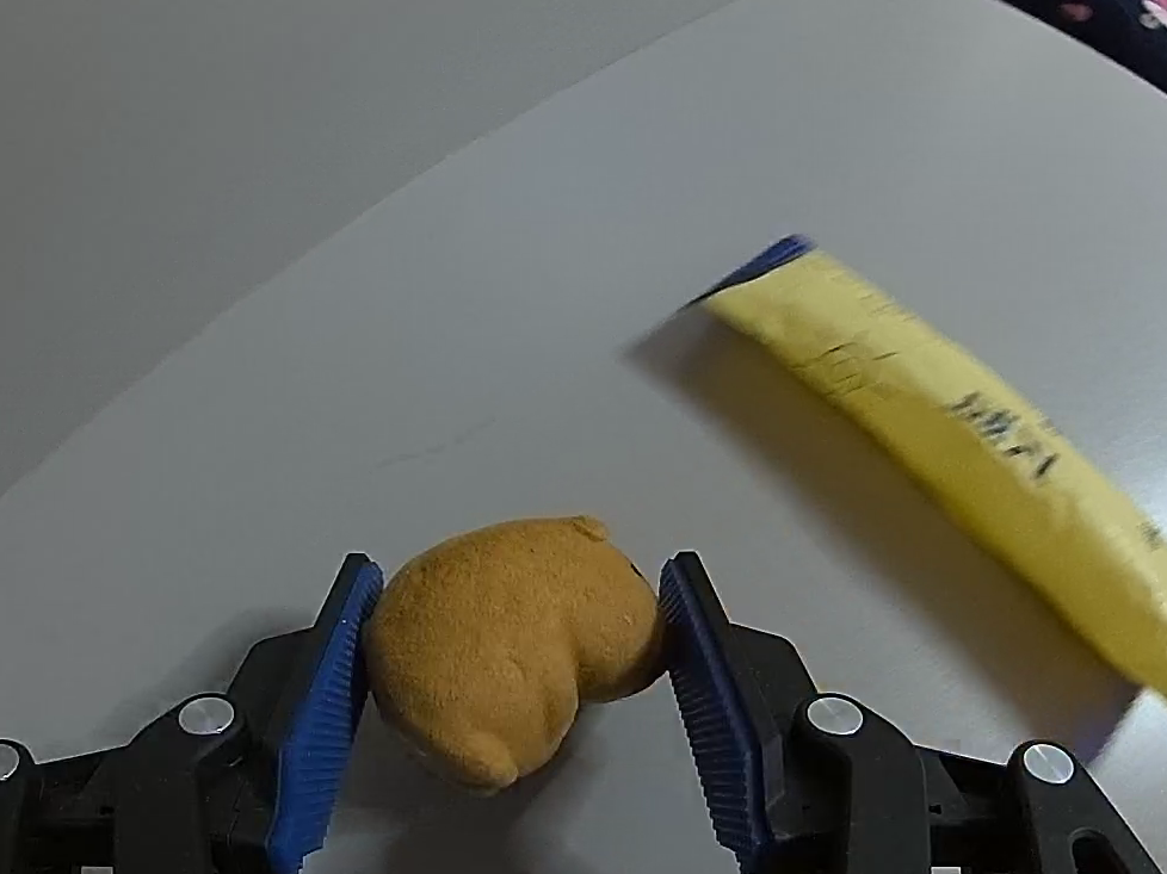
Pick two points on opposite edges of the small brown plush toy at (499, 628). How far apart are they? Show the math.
True span ≈ 3.2 cm
Edges: (434, 546), (575, 723)
Span in pixels = √((575 − 434)² + (723 − 546)²) = 226 px
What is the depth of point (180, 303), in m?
0.177
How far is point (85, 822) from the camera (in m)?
0.060
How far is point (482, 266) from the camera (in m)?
0.193
